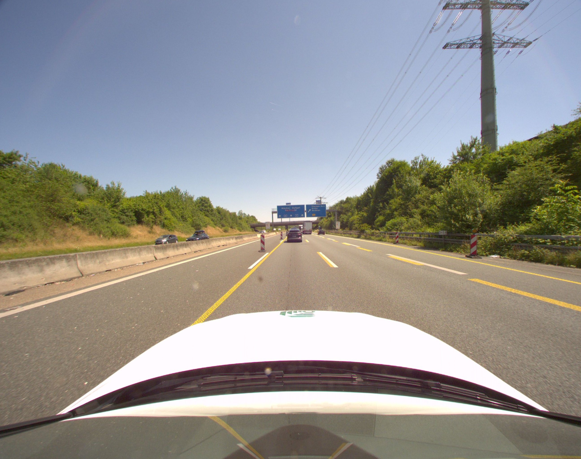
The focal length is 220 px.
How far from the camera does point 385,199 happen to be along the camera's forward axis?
141 feet

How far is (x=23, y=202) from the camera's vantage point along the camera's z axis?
25.7 meters

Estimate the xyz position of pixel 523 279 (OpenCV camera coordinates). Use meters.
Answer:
(6.61, 1.47, 6.26)

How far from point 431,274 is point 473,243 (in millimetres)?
6375

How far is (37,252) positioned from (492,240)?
121ft

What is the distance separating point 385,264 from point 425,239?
1215 centimetres

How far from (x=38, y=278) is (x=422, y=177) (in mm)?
38531

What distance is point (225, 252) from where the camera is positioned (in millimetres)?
14978

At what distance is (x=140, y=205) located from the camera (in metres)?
45.6

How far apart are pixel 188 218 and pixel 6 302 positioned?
69.1m

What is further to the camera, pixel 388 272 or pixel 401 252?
pixel 401 252

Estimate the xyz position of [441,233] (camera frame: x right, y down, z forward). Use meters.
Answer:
(11.02, 0.42, 16.36)

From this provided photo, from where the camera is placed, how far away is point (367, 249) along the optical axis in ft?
52.1

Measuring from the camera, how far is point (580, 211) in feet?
33.2

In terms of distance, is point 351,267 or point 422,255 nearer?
point 351,267

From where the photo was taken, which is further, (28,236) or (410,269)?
(28,236)

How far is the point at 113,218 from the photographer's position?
3876 centimetres

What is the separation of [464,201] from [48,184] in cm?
4774

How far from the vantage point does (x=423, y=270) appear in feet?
25.7

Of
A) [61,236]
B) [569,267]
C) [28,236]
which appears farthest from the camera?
[61,236]

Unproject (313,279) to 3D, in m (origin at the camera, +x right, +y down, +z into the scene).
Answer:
(0.57, 1.57, 6.70)

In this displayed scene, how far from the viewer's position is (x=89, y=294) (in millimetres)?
5355

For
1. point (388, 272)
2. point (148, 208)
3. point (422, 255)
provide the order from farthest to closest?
point (148, 208)
point (422, 255)
point (388, 272)
